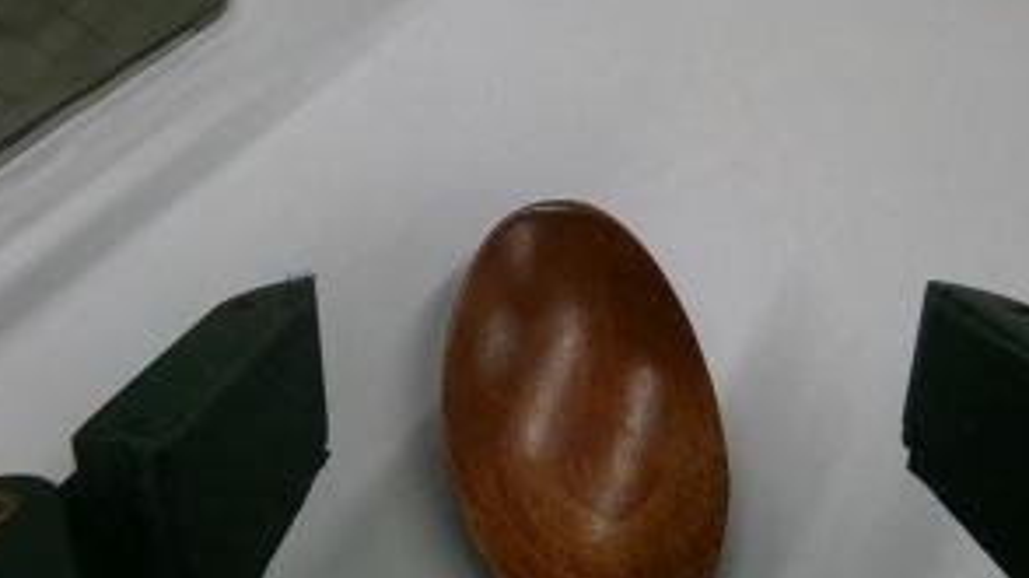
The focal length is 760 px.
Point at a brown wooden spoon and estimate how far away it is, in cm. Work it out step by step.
Pixel: (589, 432)
Edges: (446, 446), (726, 446)
Span in the image = 726 - 446 = 280 px
Physical span ~ 4.2 cm
Distance = focal length * physical span / span in the image = 760 * 4.2 / 280 = 11.4 cm
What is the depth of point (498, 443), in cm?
11.2
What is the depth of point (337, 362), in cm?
12.8
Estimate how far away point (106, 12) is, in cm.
14.3
